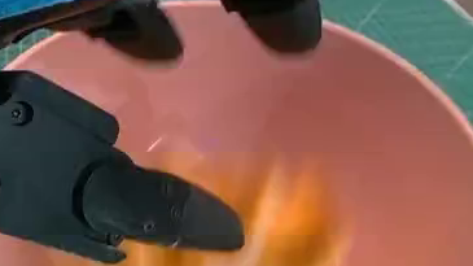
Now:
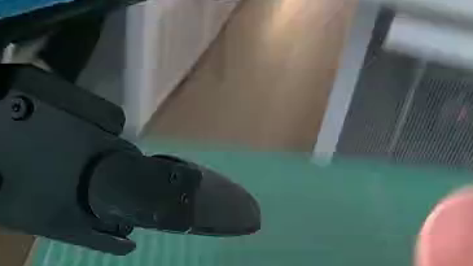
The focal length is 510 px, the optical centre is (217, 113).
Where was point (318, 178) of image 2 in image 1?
hidden
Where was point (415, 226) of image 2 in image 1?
hidden
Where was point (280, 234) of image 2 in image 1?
out of view
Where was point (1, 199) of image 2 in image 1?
on the gripper
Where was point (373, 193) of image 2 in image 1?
hidden
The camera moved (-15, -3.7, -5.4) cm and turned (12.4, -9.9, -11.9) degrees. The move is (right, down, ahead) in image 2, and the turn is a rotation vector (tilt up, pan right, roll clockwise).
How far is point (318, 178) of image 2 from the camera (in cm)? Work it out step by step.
In image 1: hidden, so can't triangulate
Depth by eye ≈ 44.1 cm
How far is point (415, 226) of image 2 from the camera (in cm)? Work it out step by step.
In image 1: hidden, so can't triangulate
Depth by eye ≈ 40.6 cm
